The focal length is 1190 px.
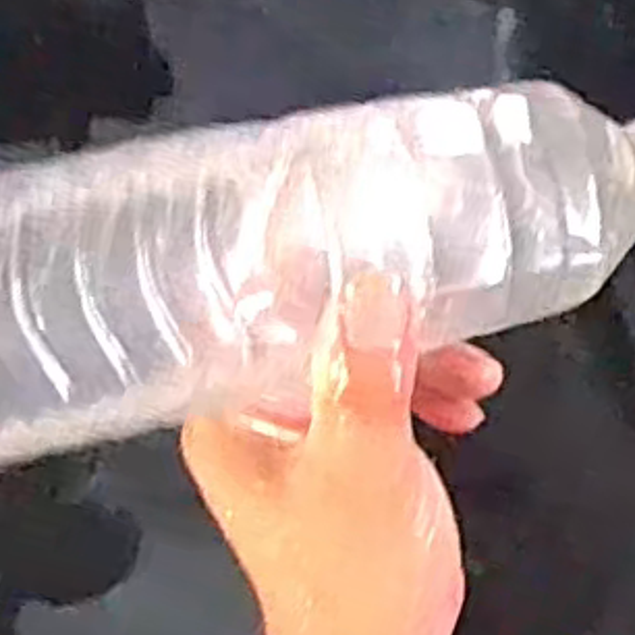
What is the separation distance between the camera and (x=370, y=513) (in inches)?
11.46

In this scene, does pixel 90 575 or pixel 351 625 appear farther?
pixel 90 575

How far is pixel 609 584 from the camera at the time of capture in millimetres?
363

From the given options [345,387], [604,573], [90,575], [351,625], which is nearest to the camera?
[345,387]

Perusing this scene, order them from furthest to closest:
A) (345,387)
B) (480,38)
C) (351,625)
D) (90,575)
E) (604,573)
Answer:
(480,38)
(90,575)
(604,573)
(351,625)
(345,387)

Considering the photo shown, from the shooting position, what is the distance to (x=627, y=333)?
15.31 inches

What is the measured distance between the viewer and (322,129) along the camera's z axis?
0.929 ft

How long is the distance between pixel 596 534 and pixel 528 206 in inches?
4.88

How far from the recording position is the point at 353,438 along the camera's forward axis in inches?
11.20

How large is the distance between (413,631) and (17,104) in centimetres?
37.4

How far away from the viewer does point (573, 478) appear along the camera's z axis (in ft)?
1.227

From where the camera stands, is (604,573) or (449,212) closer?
(449,212)

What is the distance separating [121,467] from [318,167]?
180 millimetres

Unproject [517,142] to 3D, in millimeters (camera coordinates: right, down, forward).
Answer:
(50, -44, 295)

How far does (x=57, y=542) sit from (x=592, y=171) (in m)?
0.229

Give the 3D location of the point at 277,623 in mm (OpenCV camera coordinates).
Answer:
(-11, 83, 321)

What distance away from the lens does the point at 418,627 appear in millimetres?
303

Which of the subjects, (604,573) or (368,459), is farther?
(604,573)

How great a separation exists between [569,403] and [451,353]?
0.236 ft

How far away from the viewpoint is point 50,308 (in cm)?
29.2

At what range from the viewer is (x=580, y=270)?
1.009ft

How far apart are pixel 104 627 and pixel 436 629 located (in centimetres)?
14.0

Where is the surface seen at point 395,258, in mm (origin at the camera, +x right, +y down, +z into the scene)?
(19, -14, 285)
